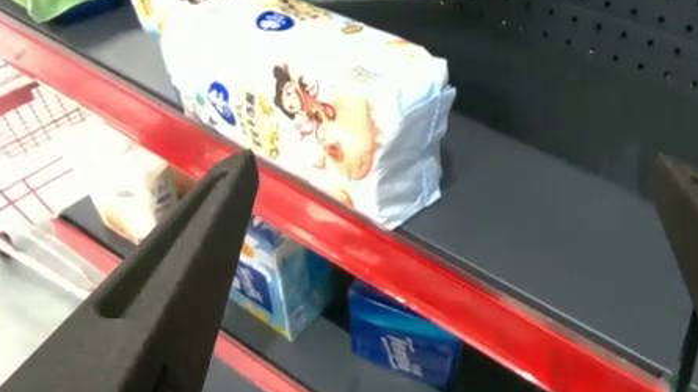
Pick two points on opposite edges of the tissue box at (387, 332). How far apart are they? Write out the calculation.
Real size ≈ 14.6 cm
Endpoints: (350, 314), (456, 367)
Size in the image = √((456 - 350)² + (367 - 314)²) = 119 px
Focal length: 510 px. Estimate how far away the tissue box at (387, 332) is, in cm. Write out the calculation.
Distance = focal length · real size / size in the image = 510 · 14.6 / 119 = 62.6 cm
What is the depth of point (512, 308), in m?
0.303
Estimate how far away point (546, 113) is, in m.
0.445
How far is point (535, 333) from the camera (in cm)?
29.9
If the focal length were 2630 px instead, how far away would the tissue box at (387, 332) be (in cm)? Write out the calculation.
Distance = focal length · real size / size in the image = 2630 · 14.6 / 119 = 322.7 cm
